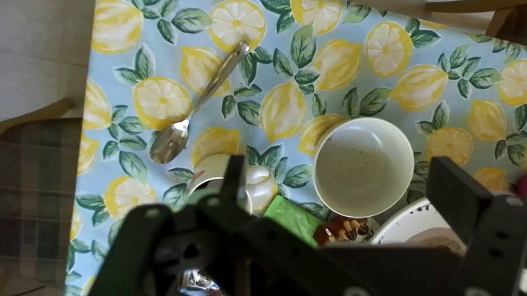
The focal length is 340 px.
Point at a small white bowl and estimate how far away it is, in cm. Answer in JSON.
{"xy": [363, 165], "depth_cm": 53.0}
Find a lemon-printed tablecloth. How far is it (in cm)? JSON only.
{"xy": [404, 118], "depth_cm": 53.2}
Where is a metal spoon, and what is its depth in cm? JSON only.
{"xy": [208, 90], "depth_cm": 47.1}
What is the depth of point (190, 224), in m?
0.112
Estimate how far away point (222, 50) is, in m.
0.472
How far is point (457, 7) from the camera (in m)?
1.086
